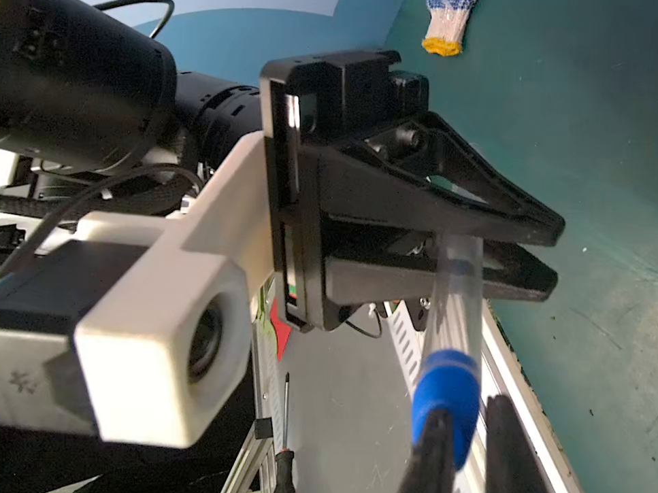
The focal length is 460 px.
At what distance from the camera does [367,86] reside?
0.16 m

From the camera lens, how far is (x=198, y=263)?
11.3 centimetres

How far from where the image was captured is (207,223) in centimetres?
13.0

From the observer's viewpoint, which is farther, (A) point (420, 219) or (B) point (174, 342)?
(A) point (420, 219)

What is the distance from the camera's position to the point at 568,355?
0.29 meters

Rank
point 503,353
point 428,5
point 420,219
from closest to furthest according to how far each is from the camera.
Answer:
point 420,219 < point 503,353 < point 428,5

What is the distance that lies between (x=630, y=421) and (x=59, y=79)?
304mm

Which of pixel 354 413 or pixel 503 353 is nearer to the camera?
pixel 503 353

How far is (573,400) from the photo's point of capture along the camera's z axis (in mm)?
281

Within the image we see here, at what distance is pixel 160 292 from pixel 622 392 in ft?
0.85

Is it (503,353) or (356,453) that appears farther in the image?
(356,453)

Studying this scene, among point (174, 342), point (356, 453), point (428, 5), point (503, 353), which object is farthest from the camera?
point (356, 453)

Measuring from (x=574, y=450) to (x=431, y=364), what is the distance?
0.24m

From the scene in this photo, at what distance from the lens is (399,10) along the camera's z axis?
57.7 cm

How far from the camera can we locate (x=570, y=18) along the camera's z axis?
0.30m

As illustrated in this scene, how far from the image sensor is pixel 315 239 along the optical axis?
0.546ft

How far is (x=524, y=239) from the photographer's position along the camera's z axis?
13.9 centimetres

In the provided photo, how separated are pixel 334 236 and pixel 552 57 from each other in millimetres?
259

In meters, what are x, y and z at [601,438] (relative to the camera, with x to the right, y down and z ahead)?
(0.162, 0.109, 0.260)

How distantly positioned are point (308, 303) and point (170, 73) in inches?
4.03

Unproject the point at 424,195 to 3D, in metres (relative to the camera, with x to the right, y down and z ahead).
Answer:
(0.031, -0.016, 0.147)

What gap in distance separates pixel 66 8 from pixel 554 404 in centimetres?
31.8

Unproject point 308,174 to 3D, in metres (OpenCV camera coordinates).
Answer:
(-0.006, -0.023, 0.157)
